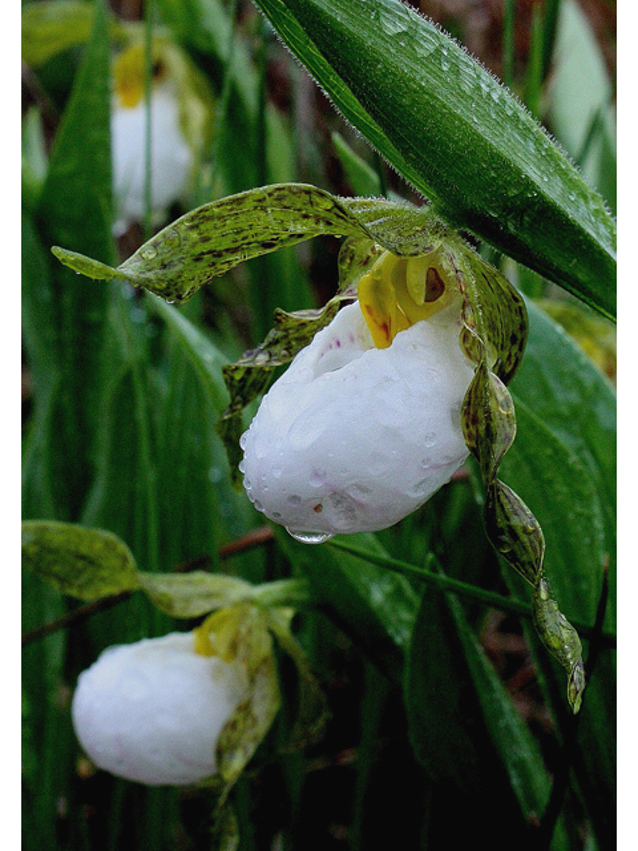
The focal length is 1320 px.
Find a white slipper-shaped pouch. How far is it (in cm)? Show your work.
Location: (360, 427)
Endpoints: (267, 515), (459, 331)
Size in the image = sqrt((459 - 267)^2 + (515 - 331)^2) = 266 px
Real size: about 2.1 cm
Distance from the camera = focal length * real size / size in the image = 1320 * 2.1 / 266 = 10.4 cm
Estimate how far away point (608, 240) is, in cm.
10.7
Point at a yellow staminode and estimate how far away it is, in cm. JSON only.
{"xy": [402, 294], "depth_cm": 11.3}
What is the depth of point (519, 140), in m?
0.10
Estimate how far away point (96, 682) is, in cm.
15.0
